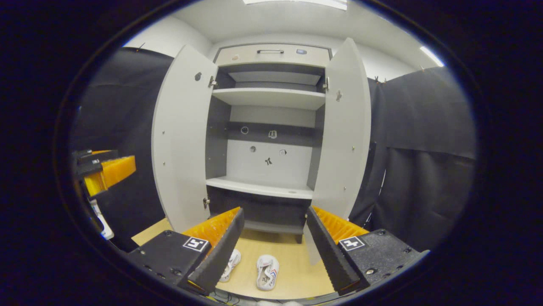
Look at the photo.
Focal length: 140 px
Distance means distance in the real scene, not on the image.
Going straight from the point at (202, 170) to the point at (356, 192) covers 54.7 centimetres.
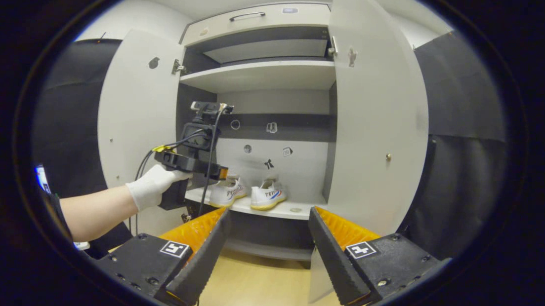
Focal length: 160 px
Going straight from the point at (287, 45) to the point at (248, 260) covers 97.3 centimetres.
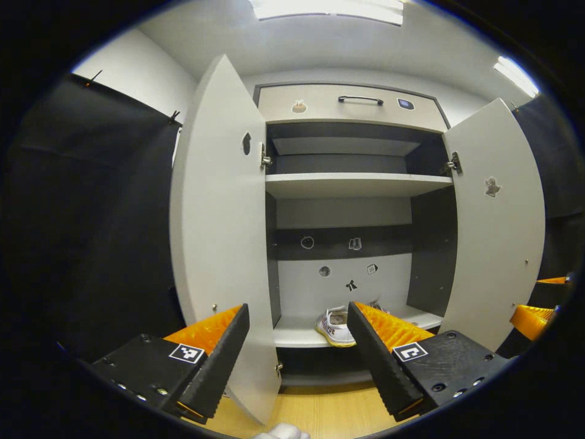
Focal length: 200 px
Going straight from the point at (373, 218) to the point at (151, 178) covers 105.5 centimetres.
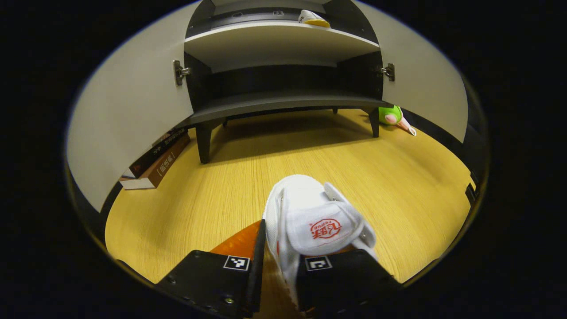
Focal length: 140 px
Going straight from the point at (378, 183) to the point at (182, 183) covers 38.0 centimetres.
